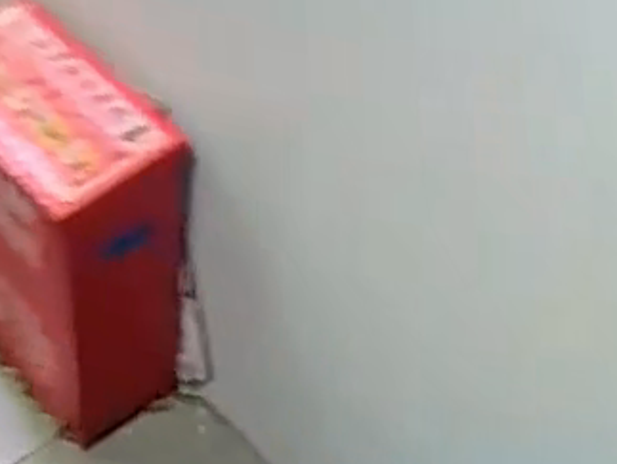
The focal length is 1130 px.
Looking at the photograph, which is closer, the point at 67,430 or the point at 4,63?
the point at 4,63

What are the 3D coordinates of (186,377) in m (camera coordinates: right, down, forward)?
(-0.185, 0.220, 1.726)

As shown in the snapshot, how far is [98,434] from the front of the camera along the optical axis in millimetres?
1743

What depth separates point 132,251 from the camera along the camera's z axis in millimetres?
1588

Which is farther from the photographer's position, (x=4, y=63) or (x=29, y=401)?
(x=29, y=401)

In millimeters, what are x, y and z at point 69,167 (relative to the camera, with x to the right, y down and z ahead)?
(-281, -77, 1340)

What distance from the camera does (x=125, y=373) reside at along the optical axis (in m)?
1.715

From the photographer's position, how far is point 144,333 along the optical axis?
1687 mm

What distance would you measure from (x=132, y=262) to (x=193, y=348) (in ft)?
0.609

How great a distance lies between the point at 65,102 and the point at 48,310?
0.339 m

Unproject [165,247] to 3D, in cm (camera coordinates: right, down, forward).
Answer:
(-20.1, 2.1, 159.8)

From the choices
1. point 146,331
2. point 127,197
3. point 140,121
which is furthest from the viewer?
point 146,331

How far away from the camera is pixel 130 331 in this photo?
5.494 feet

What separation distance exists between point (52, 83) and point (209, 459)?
0.629 meters

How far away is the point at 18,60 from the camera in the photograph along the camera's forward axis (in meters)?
1.480

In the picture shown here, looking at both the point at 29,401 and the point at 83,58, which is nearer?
the point at 83,58

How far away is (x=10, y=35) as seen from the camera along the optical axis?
4.964 ft

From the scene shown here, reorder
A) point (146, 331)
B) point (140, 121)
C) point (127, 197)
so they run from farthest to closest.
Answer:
point (146, 331), point (127, 197), point (140, 121)

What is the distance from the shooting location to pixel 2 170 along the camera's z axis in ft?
4.475

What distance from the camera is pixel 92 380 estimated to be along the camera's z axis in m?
1.713

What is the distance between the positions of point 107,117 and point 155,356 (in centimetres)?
46.4

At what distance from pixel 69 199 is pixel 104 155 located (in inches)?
2.59

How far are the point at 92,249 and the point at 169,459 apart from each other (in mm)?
369
